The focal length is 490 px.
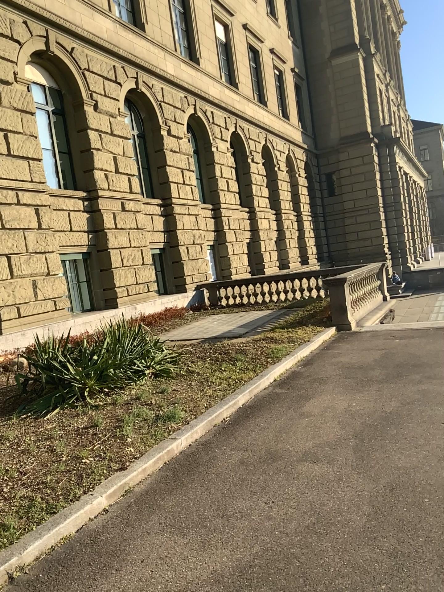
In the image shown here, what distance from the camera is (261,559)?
2557mm

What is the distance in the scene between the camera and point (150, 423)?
471 cm

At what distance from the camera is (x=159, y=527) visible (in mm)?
3008

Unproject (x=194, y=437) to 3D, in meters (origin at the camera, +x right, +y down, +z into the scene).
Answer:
(-0.24, 1.35, 4.47)

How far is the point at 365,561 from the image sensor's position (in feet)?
8.05

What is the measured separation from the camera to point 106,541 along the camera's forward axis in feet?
9.56

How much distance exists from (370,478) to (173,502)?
4.39ft

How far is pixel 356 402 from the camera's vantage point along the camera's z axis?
16.1ft

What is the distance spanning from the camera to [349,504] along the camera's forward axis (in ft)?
9.89

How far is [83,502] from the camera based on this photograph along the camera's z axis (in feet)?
11.1

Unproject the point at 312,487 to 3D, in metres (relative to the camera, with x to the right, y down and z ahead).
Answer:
(0.61, 1.33, 3.29)

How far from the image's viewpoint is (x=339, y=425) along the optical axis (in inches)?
172

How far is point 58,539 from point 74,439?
1.48 meters

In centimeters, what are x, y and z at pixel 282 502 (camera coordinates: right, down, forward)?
(39, 136, 315)
